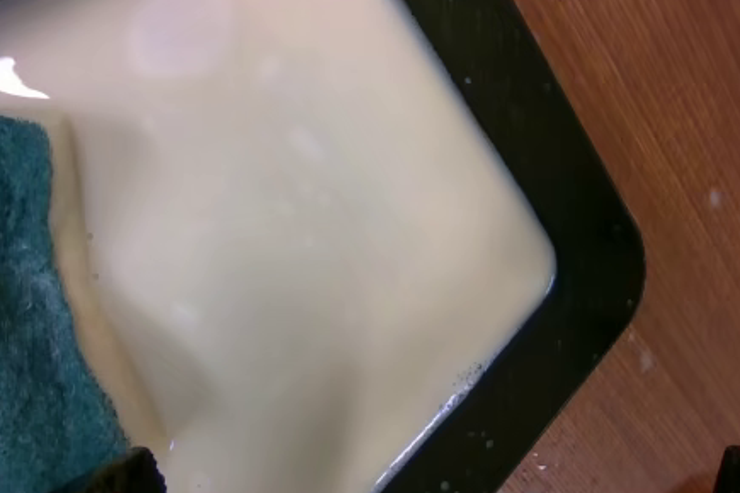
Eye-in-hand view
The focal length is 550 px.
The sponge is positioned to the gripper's left.
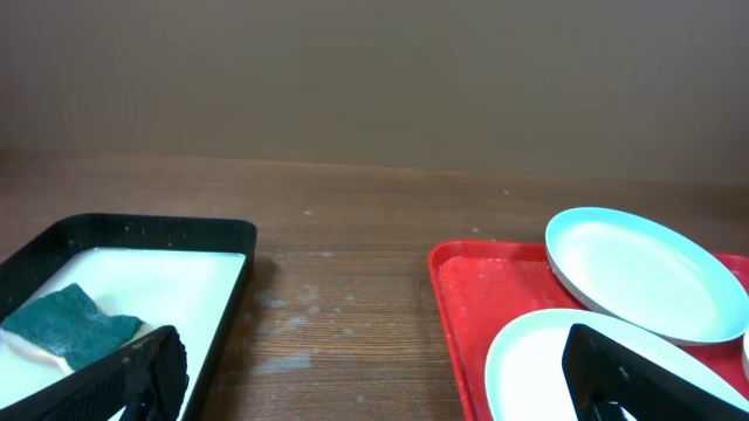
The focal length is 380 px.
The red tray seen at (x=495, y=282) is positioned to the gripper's right.
